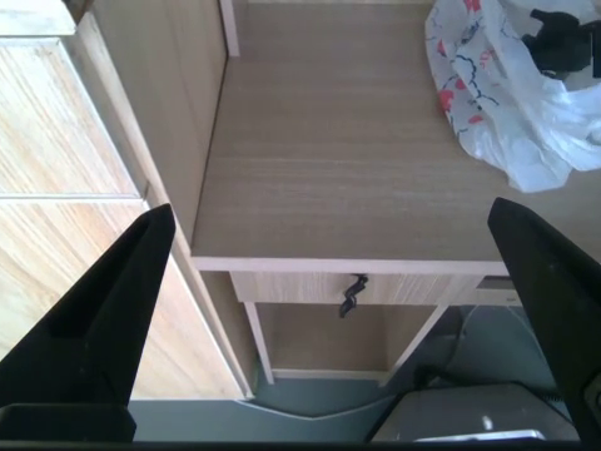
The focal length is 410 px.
**Question:** Please verify whether the lens is less than 80 centimetres from the point at column 276, row 242. Answer yes or no.
**Answer:** yes

**Question:** how far apart the point at column 256, row 424 and the point at column 14, row 407
I need it in centimeters. Tell me briefly.
**Answer:** approx 98.5 centimetres

**Question:** the depth at the point at column 281, row 296 in centimeters? Tell me briefly.
**Answer:** Its depth is about 50.5 centimetres.

**Question:** How far is the point at column 237, row 238 from where the picture was taken in centimeters? Tell me briefly.
**Answer:** Its depth is about 41.1 centimetres.

